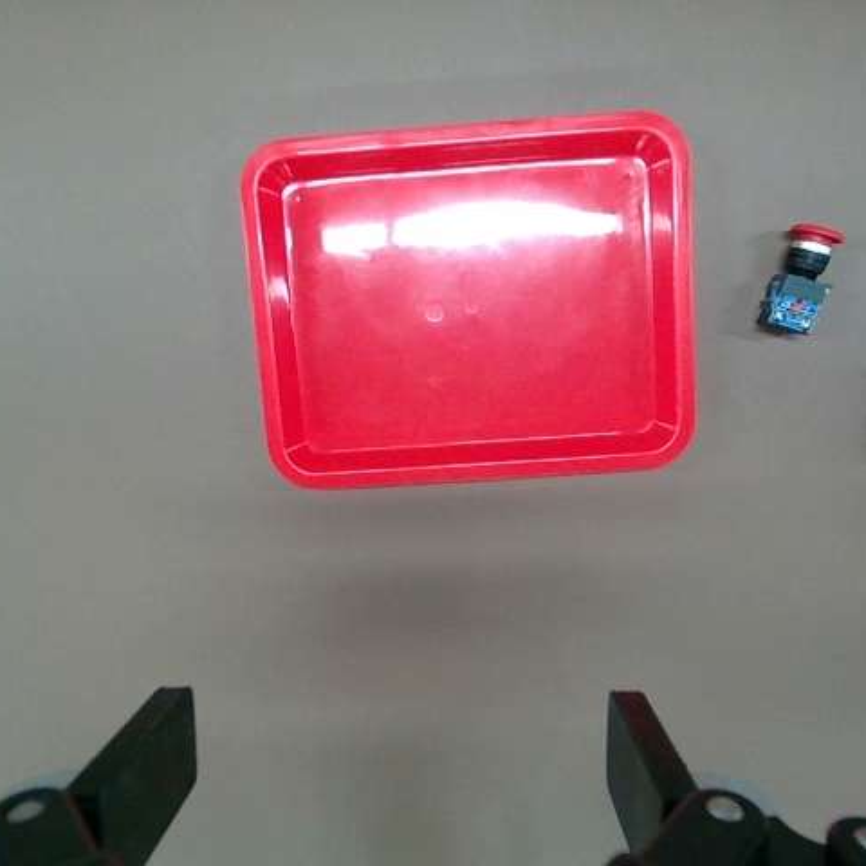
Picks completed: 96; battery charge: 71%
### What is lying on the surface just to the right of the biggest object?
A small push-button switch with a red cap and a blue and black body is next to the red tray.

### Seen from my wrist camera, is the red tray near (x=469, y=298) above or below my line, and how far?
0.140 m up.

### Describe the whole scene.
An empty, shiny red tray with rounded corners sits on a plain grey surface, with bright light reflecting off its base. To its right lies a small push-button switch with a red cap. Two dark gripper fingers reach in from the bottom corners.

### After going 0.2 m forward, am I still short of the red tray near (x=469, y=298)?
Yes.

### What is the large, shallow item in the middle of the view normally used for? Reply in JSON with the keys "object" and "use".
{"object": "tray", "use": "holding or carrying items"}

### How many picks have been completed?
96 picks have been completed.

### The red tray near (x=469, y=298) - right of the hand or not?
Yes.

